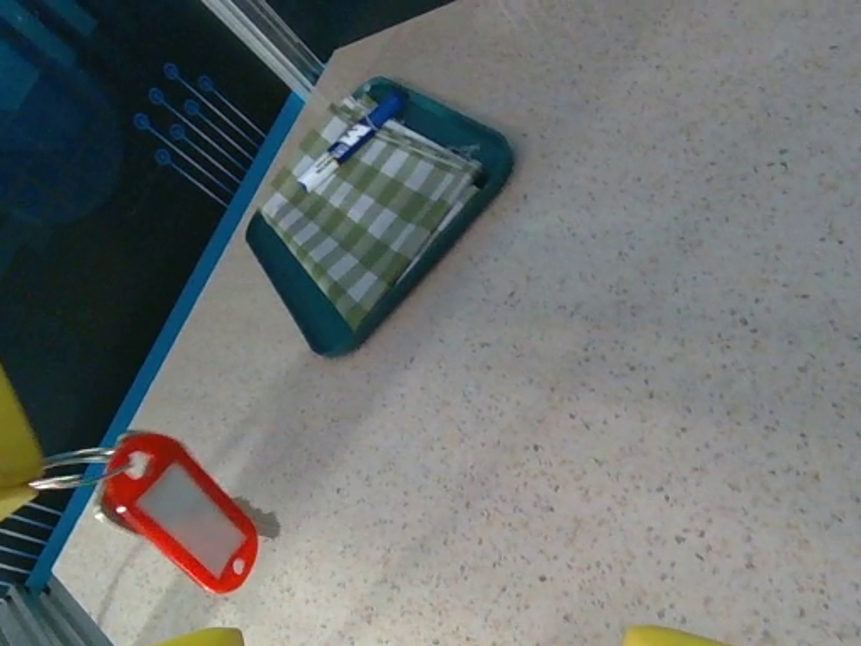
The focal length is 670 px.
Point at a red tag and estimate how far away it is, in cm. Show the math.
Location: (172, 501)
Endpoints: (155, 543), (209, 478)
Size in the image = √((209 − 155)² + (543 − 478)²) = 85 px
Actual size ≈ 1.9 cm
Distance from the camera = focal length × actual size ÷ size in the image = 670 × 1.9 ÷ 85 = 15.0 cm
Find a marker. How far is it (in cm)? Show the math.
Location: (390, 109)
Endpoints: (303, 185), (403, 94)
Size in the image = √((403 − 303)² + (185 − 94)²) = 135 px
Actual size ≈ 13.2 cm
Distance from the camera = focal length × actual size ÷ size in the image = 670 × 13.2 ÷ 135 = 65.5 cm
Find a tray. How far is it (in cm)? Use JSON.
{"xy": [427, 117], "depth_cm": 59.2}
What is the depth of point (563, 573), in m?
0.33
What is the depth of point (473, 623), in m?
0.35
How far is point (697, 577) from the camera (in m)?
0.29
